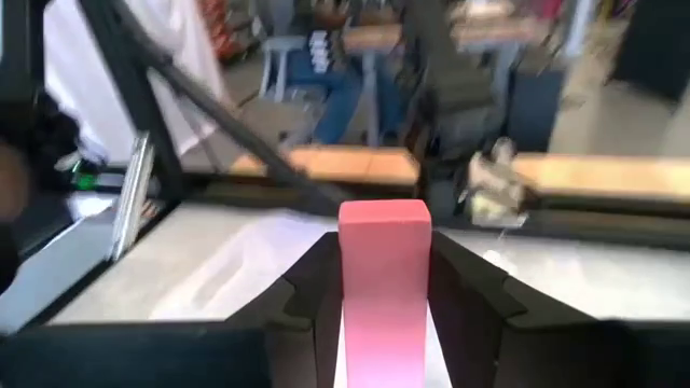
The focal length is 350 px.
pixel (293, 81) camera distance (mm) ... 1861
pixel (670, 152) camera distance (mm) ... 2045
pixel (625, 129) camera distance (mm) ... 2351
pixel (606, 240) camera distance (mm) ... 352
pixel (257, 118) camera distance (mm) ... 2962
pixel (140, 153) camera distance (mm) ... 438
